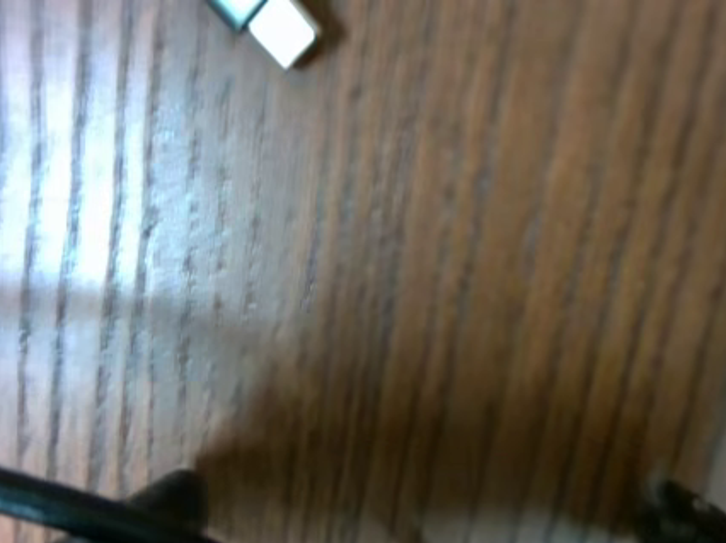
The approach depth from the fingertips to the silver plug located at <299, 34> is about 0.011 metres.
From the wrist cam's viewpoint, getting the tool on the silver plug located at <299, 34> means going up.
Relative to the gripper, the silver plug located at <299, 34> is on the left.
